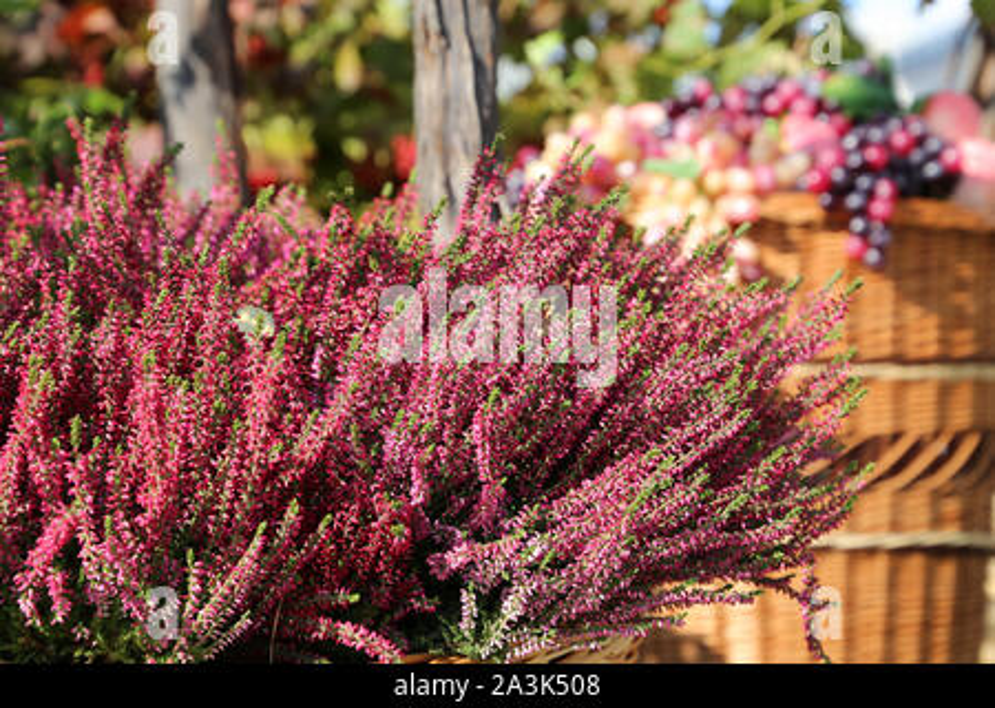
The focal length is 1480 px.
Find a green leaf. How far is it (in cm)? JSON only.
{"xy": [859, 96], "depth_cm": 163.3}
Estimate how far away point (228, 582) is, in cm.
95.9
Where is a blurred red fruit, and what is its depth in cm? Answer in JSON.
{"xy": [954, 116], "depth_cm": 162.1}
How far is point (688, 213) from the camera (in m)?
1.47
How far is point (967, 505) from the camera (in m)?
1.66
